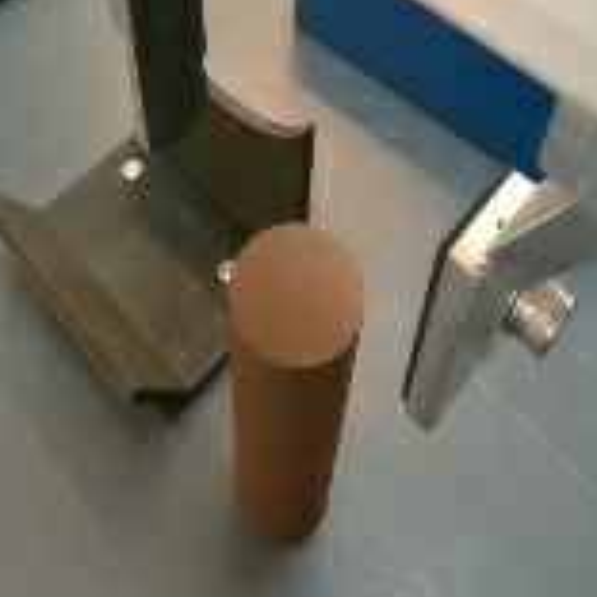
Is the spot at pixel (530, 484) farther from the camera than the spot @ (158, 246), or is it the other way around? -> the spot @ (158, 246)
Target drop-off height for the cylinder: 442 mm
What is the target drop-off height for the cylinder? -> The target drop-off height for the cylinder is 442 mm.
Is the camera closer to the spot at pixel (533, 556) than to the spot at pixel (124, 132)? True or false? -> true
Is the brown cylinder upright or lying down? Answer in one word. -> Upright
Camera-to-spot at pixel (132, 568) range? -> 23.2cm
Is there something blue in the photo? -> Yes, there is.
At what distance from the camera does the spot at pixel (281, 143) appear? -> 25.8cm
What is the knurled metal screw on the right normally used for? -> It is normally used to fasten or clamp parts together by hand.
